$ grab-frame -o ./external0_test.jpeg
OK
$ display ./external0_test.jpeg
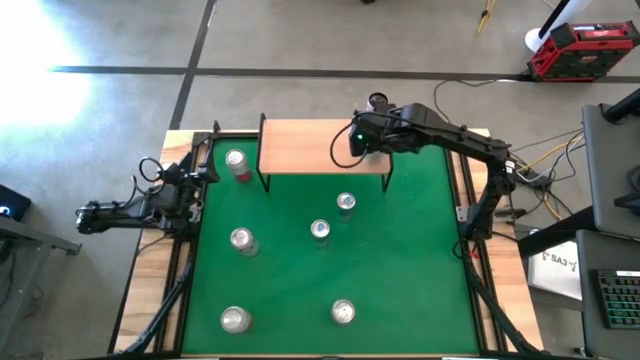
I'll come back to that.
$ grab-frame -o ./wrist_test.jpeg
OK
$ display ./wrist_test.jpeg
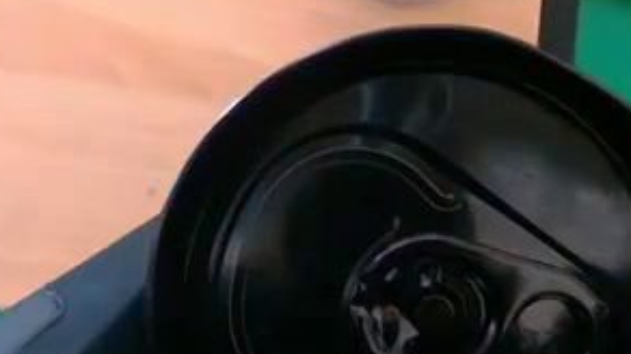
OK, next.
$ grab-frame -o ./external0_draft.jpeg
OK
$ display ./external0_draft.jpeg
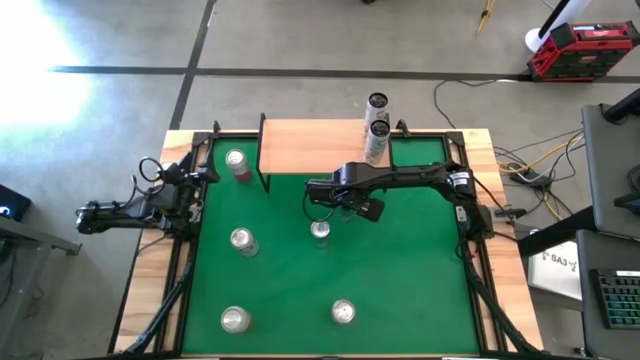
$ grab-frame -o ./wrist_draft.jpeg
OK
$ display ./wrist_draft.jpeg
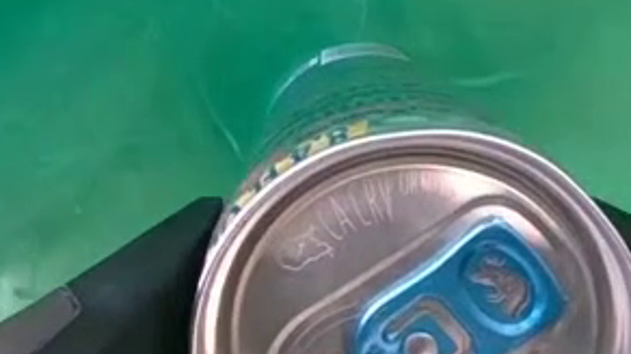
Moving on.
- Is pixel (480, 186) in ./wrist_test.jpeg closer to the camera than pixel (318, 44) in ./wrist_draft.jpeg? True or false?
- true
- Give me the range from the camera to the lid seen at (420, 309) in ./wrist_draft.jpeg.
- approx. 8.2 cm
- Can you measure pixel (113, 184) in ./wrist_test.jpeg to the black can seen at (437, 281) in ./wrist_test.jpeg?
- approx. 17.9 cm
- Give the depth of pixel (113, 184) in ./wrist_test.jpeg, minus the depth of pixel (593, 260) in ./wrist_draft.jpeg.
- 15.7 cm
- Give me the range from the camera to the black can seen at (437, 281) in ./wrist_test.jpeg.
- approx. 7.8 cm
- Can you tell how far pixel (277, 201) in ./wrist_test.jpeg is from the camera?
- approx. 8.3 cm
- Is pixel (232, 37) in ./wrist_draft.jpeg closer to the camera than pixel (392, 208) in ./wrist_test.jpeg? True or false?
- false
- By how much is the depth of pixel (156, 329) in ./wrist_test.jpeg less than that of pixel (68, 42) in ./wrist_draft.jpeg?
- 14.1 cm
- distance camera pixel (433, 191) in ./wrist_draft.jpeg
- approx. 8.0 cm
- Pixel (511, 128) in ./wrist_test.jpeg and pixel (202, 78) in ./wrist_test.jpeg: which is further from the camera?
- pixel (202, 78) in ./wrist_test.jpeg
